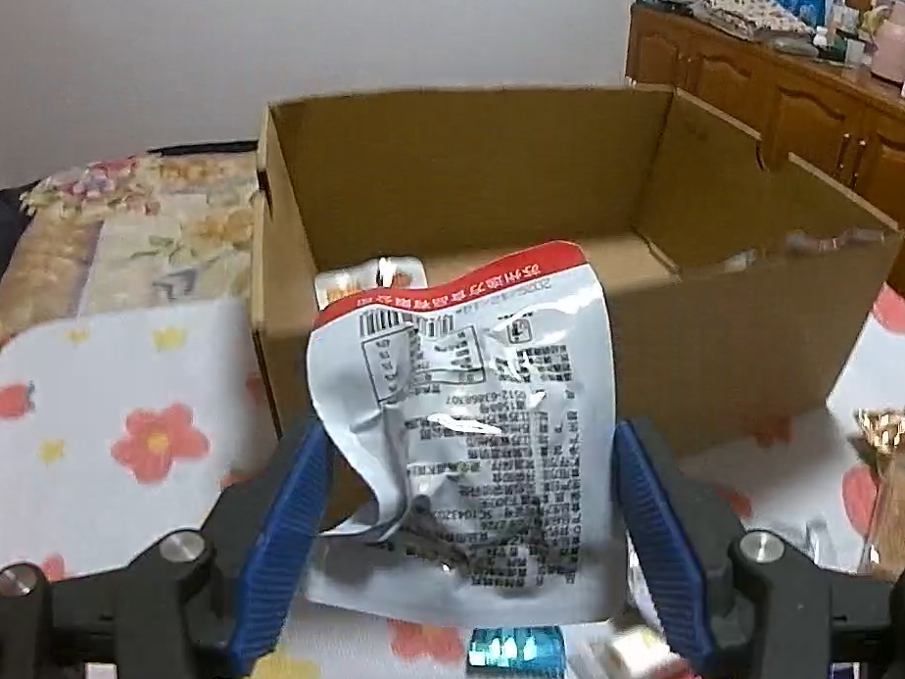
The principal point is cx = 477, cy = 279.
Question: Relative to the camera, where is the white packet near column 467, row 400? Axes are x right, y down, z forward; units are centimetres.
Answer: [-0.2, 2.3, 11.1]

